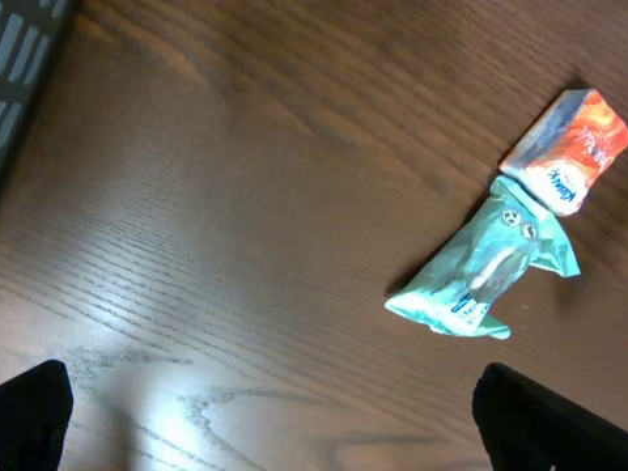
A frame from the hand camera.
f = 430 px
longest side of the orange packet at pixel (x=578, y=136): 7.4 cm
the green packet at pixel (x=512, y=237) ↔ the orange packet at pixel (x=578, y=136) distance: 8.0 cm
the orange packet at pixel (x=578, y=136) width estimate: 5.3 cm
